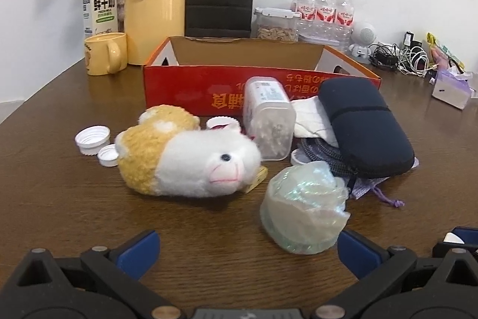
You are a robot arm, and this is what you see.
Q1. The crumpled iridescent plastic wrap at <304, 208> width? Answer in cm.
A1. 6.1 centimetres

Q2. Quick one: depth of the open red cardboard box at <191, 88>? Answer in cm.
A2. 33.9 centimetres

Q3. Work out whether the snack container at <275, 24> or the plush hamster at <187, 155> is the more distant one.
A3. The snack container

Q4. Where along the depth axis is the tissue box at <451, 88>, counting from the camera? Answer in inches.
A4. 22.0 inches

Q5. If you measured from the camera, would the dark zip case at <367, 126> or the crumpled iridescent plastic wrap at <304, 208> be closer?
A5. The crumpled iridescent plastic wrap

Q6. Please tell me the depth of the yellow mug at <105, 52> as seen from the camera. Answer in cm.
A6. 48.4 centimetres

